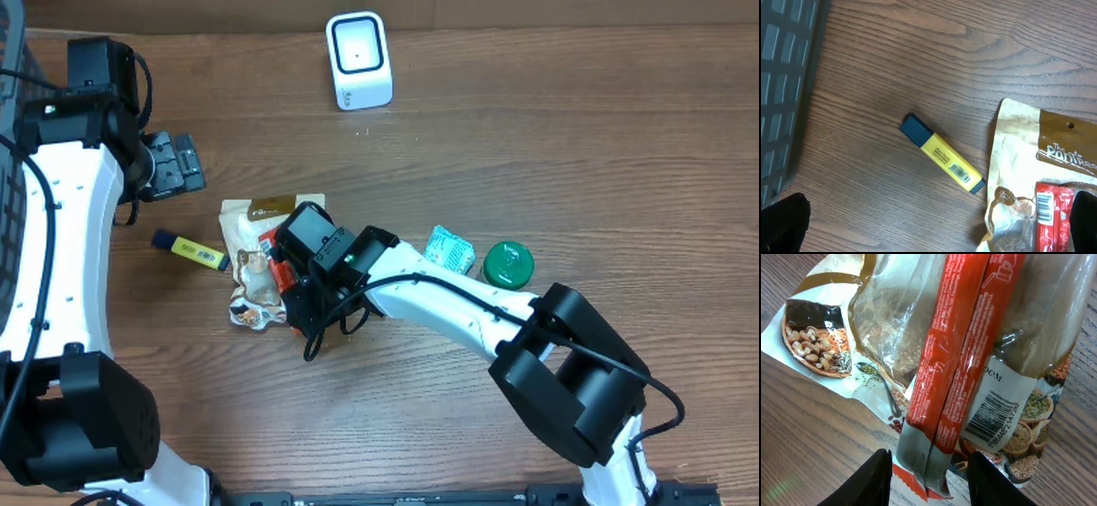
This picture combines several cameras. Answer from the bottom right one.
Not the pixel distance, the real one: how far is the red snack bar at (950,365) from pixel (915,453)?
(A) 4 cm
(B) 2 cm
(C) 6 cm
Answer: A
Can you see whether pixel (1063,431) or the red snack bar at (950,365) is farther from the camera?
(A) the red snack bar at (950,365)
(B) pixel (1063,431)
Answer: B
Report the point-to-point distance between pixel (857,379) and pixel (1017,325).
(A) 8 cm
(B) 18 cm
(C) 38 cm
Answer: A
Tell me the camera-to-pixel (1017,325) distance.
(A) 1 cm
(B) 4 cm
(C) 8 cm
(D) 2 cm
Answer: C
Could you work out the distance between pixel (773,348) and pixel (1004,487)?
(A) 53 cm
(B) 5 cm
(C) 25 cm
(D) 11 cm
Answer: D
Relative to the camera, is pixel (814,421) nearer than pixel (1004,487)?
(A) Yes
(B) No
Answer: B
